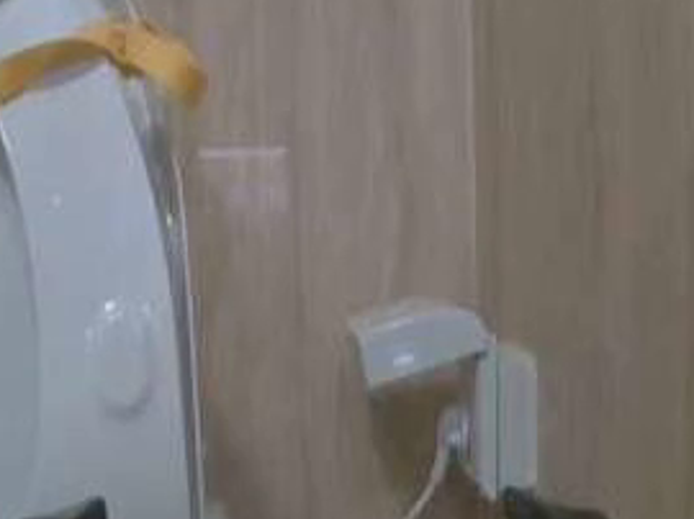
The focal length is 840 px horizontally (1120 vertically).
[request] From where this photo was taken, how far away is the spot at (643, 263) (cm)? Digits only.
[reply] 58.7
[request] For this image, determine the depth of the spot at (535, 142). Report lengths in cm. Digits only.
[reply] 76.3
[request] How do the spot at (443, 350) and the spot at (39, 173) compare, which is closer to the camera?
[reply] spot at (39, 173)
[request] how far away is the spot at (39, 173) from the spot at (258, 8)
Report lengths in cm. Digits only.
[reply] 37.5
